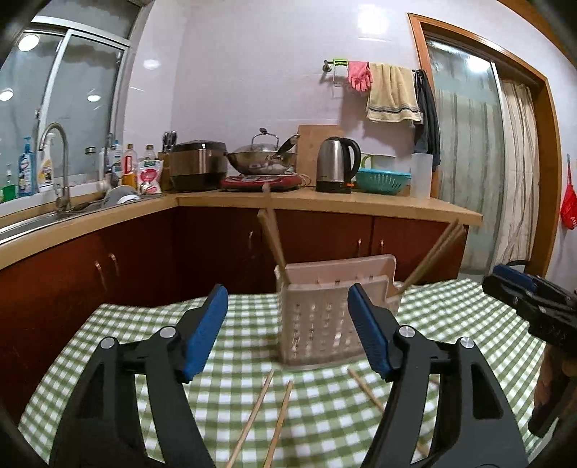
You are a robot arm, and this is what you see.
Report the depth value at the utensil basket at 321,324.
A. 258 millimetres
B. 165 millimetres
A
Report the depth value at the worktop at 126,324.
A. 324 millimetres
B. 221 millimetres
A
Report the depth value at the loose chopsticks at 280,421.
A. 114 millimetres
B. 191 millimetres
B
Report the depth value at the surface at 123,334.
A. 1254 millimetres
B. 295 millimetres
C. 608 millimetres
B
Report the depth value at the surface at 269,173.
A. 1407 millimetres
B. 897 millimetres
B
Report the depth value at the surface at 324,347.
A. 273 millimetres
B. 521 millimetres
A
